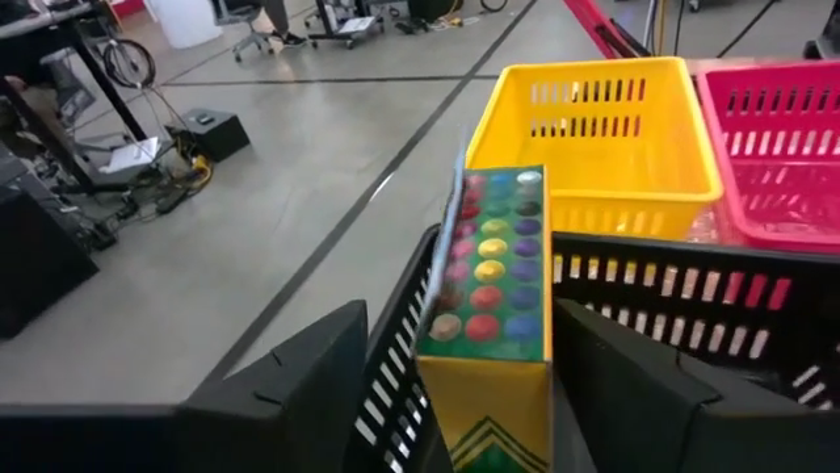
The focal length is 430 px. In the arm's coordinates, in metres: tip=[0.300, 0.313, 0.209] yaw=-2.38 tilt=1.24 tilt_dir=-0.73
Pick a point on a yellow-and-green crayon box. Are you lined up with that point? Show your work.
Yellow-and-green crayon box: at (492, 263)
Spot straight below the gripper: (463, 314)
Error right in the image ~ 0.010 m
Error up in the image ~ 0.010 m
Image right, in the arm's axes = (cos(yaw), sin(yaw)) = (cos(-2.38), sin(-2.38)) = (-0.724, -0.690)
Image up, in the arm's axes = (-sin(yaw), cos(yaw)) = (0.690, -0.724)
Move = error right * image right + error up * image up = 0.010 * (-0.724, -0.690) + 0.010 * (0.690, -0.724) = (0.000, -0.014) m
Goal = tip + move = (0.300, 0.313) + (0.000, -0.014) = (0.300, 0.299) m
Length of the move = sqrt(0.000**2 + (-0.014)**2) = 0.014 m
Lined up (within 0.02 m)? 0.014 < 0.02, so yes
